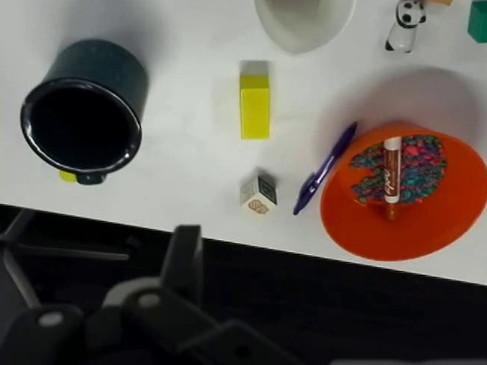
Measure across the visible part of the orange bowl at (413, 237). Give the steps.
Actual span ≈ 16.3 cm
Edge pixels: (332, 172), (476, 220)
Span in the image = √((476 − 332)² + (220 − 172)²) = 152 px
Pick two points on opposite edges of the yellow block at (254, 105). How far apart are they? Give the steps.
Actual span ≈ 6.4 cm
Edge pixels: (254, 76), (254, 139)
Span in the image = 139 − 76 = 63 px
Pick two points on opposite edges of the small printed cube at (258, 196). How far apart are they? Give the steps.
Actual span ≈ 4.4 cm
Edge pixels: (258, 175), (258, 213)
Span in the image = 213 − 175 = 38 px
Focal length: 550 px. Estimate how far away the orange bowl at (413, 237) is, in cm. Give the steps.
Depth = focal length × actual span ÷ span in the image = 550 × 16.3 ÷ 152 = 59.0 cm
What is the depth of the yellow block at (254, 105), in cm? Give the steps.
Depth = focal length × actual span ÷ span in the image = 550 × 6.4 ÷ 63 = 55.9 cm
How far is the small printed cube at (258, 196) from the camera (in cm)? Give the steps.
Depth = focal length × actual span ÷ span in the image = 550 × 4.4 ÷ 38 = 63.7 cm
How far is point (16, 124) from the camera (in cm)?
58.2
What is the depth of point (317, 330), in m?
1.925
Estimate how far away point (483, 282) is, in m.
0.753
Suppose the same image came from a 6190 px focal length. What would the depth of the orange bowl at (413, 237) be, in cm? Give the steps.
Depth = focal length × actual span ÷ span in the image = 6190 × 16.3 ÷ 152 = 663.8 cm
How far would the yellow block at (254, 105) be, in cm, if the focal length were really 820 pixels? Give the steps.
Depth = focal length × actual span ÷ span in the image = 820 × 6.4 ÷ 63 = 83.3 cm
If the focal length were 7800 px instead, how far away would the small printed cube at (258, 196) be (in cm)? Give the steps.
Depth = focal length × actual span ÷ span in the image = 7800 × 4.4 ÷ 38 = 903.2 cm
